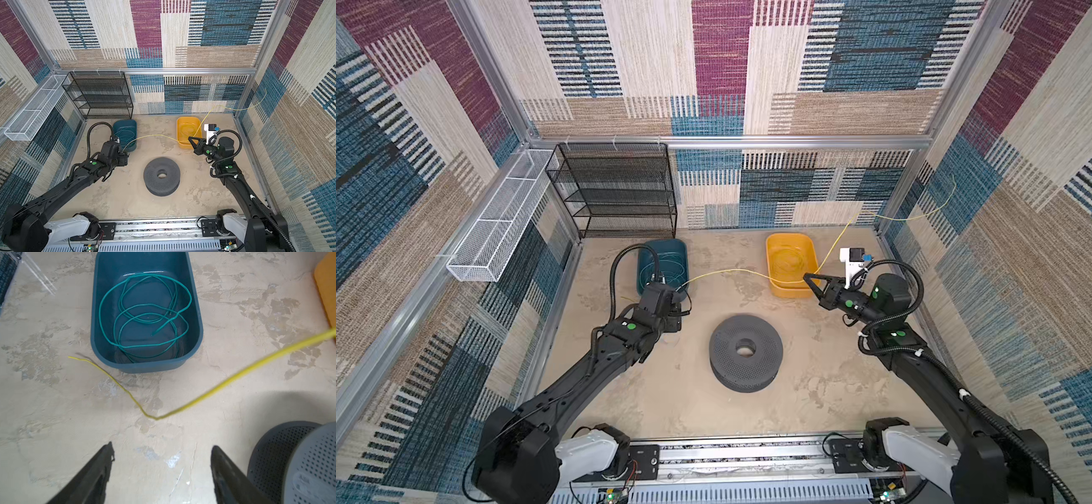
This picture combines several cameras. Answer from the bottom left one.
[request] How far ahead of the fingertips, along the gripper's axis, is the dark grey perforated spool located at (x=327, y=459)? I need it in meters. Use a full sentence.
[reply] Along the tool axis, the dark grey perforated spool located at (x=327, y=459) sits beyond the tool tip by 0.034 m.
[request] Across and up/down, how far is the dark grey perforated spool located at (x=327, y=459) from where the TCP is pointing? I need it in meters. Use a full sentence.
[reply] To face the dark grey perforated spool located at (x=327, y=459) head-on, the hand should translate 0.181 m to the right and 0.058 m down.
